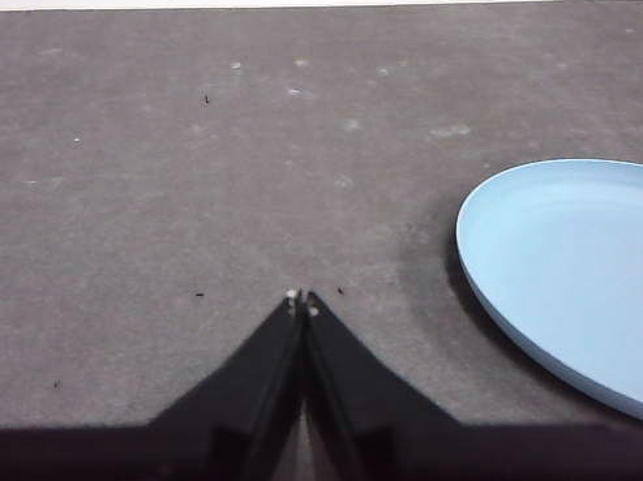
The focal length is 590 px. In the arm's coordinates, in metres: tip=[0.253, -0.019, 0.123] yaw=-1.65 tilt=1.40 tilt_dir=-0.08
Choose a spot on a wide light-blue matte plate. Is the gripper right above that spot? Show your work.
Wide light-blue matte plate: at (586, 250)
Where the gripper would land: below the image
Error right in the image ≈ 0.160 m
Error up in the image ≈ 0.169 m
Image right, in the arm's axes = (cos(yaw), sin(yaw)) = (cos(-1.65), sin(-1.65)) = (-0.079, -0.997)
Image up, in the arm's axes = (-sin(yaw), cos(yaw)) = (0.997, -0.079)
Move = error right × image right + error up × image up = 0.160 × (-0.079, -0.997) + 0.169 × (0.997, -0.079) = (0.156, -0.173) m
Goal = tip + move = (0.253, -0.019) + (0.156, -0.173) = (0.409, -0.192) m
Distance to move = √(0.156² + (-0.173)²) = 0.233 m
Lined up (within 0.02 m)? 0.233 ≥ 0.02, so no
